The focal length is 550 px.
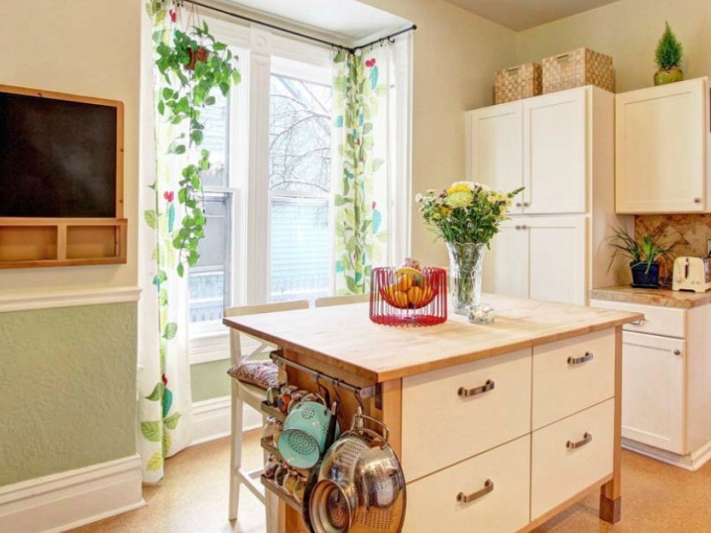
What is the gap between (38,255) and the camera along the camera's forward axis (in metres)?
2.30

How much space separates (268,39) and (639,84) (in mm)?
2373

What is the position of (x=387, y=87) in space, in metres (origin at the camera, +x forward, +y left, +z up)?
(3.62, -0.21, 1.17)

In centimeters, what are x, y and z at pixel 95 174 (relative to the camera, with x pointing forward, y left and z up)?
(239, 108, 38)

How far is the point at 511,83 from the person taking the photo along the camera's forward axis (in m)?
3.66

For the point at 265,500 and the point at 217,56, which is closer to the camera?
the point at 265,500

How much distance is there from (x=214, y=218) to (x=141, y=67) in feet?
3.05

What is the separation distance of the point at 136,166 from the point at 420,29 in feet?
6.67

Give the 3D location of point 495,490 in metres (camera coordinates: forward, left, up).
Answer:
(1.74, -0.45, -0.72)

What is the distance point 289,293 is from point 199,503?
1.48 metres

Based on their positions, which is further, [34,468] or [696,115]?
[696,115]

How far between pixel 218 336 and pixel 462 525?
2.11 meters

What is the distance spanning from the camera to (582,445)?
2.03 m

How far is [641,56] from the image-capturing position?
11.3 feet

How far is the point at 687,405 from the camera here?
275 centimetres

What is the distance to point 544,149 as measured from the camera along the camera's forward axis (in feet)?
11.0

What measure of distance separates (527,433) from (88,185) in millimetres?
1984

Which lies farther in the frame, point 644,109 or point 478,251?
point 644,109

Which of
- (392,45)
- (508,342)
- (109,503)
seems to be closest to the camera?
(508,342)

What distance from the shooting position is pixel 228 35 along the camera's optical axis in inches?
129

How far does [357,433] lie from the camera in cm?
144

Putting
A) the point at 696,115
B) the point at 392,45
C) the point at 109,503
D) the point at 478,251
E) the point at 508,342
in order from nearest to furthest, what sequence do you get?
the point at 508,342 → the point at 478,251 → the point at 109,503 → the point at 696,115 → the point at 392,45

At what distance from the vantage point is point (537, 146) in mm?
3397
